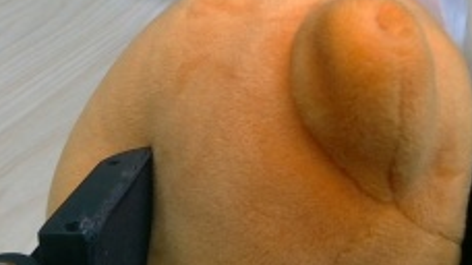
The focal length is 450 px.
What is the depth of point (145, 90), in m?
0.09
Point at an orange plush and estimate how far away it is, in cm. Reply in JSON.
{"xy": [288, 87], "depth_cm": 7.9}
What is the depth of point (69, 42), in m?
0.30
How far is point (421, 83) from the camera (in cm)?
6.9
